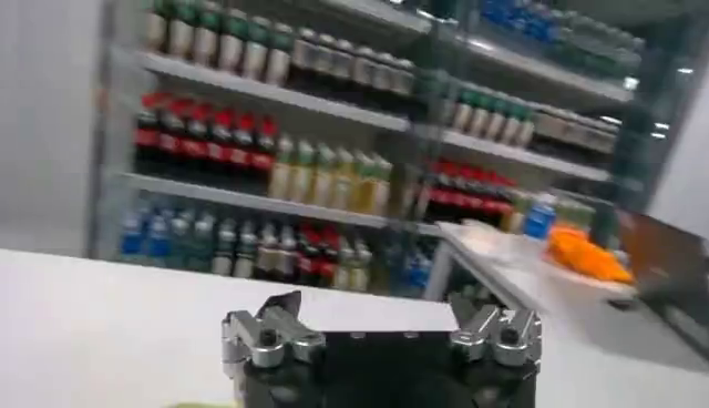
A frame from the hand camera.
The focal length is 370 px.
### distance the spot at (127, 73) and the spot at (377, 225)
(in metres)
0.923 m

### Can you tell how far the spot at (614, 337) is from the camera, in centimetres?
68.1 cm

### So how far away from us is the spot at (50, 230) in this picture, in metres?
1.034 m

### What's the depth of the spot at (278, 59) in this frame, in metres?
1.159 m

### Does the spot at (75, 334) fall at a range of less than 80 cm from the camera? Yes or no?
Yes

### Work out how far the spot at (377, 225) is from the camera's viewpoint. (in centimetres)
135.0 cm

